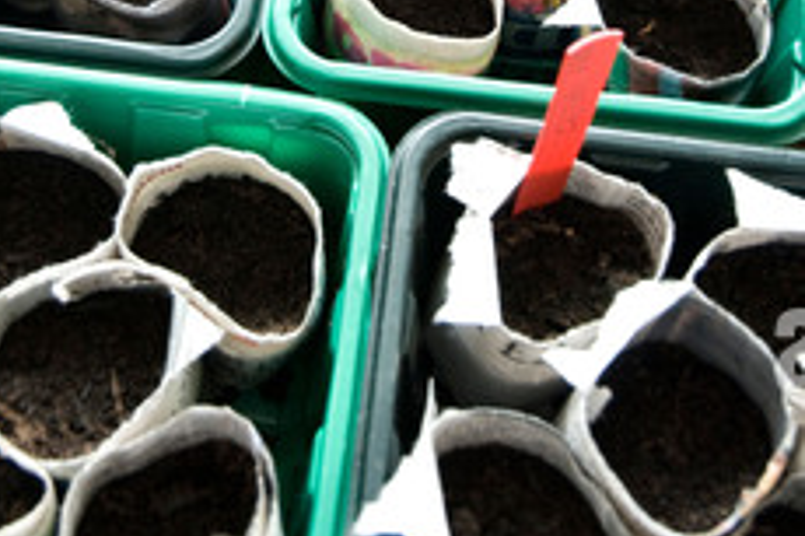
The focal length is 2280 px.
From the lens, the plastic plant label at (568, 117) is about 61.6 centimeters away.
